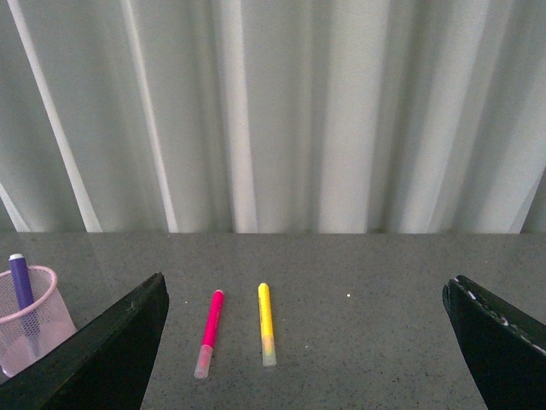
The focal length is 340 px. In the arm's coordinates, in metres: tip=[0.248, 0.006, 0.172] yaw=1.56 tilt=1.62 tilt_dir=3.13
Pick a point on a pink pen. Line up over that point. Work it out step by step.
Pink pen: pixel (209, 326)
Spot straight below the gripper: below the picture
Offset right in the picture ≈ -0.098 m
Offset up in the picture ≈ 0.246 m
Picture right, in the arm's axes = (cos(yaw), sin(yaw)) = (cos(1.56), sin(1.56)) = (0.011, 1.000)
Picture up, in the arm's axes = (-sin(yaw), cos(yaw)) = (-1.000, 0.011)
Move = offset right × picture right + offset up × picture up = -0.098 × (0.011, 1.000) + 0.246 × (-1.000, 0.011) = (-0.247, -0.095) m
New position = tip + move = (0.248, 0.006) + (-0.247, -0.095) = (0.001, -0.089) m
Length of the move = √((-0.247)² + (-0.095)²) = 0.265 m
Lined up before the move (within 0.02 m)? 0.265 ≥ 0.02, so no
